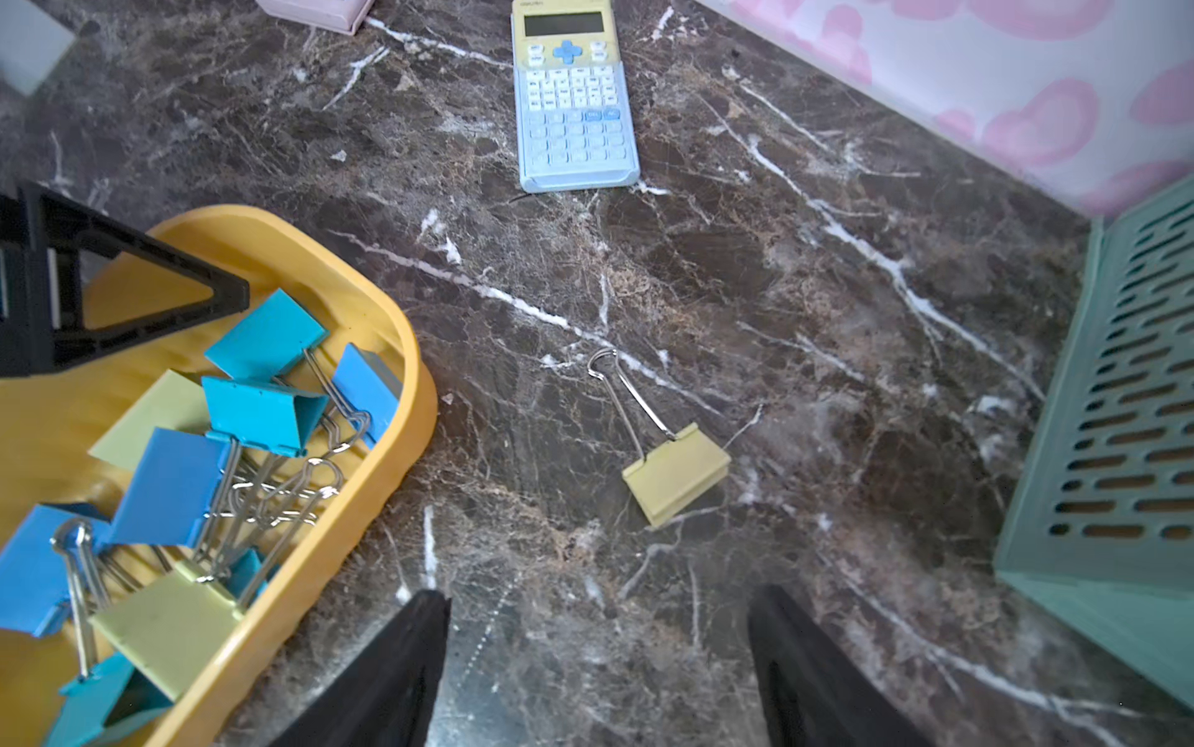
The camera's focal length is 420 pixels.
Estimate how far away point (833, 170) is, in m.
0.303
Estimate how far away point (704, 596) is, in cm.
22.1
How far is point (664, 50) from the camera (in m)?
0.334
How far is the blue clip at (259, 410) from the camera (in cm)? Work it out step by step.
Physical span ~ 3.5 cm
Edges: (251, 447), (266, 383)
Span in the image = sqrt((266 - 251)**2 + (447 - 383)**2) = 66 px
Distance from the camera = focal length * physical span / span in the image = 420 * 3.5 / 66 = 22.3 cm
